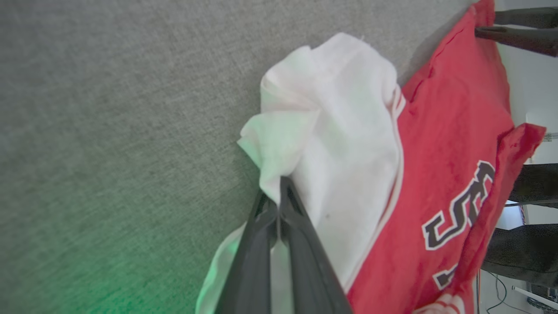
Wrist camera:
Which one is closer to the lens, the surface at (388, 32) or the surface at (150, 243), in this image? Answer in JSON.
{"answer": "surface at (150, 243)"}
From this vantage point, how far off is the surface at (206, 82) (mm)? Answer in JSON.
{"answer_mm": 115}
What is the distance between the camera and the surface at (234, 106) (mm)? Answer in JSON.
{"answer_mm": 121}
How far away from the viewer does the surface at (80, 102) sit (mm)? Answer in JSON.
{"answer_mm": 90}
